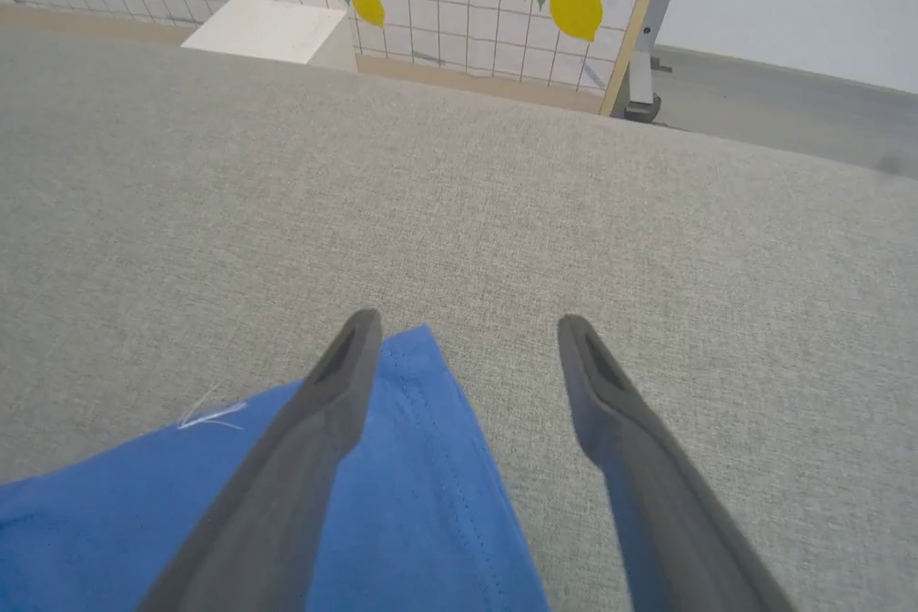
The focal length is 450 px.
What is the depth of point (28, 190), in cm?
23.0
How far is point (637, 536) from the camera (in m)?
0.066
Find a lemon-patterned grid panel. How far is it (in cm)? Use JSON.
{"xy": [460, 19], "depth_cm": 72.1}
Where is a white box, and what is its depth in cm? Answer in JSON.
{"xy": [268, 29], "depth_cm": 72.9}
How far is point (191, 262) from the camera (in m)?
0.206
